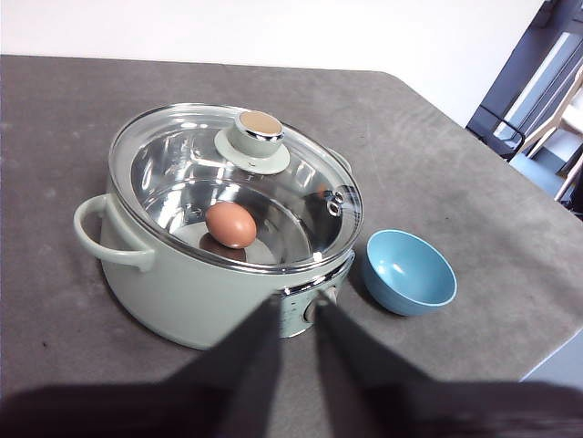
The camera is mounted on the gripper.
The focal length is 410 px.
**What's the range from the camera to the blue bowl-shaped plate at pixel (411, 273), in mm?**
approx. 542 millimeters

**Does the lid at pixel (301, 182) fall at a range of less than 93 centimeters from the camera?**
yes

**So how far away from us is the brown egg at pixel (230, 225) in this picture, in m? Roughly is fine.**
approx. 0.41 meters

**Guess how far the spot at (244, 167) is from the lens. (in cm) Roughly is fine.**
approx. 35 centimeters

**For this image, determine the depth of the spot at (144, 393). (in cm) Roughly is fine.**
approx. 6 centimeters

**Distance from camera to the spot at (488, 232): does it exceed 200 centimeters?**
no

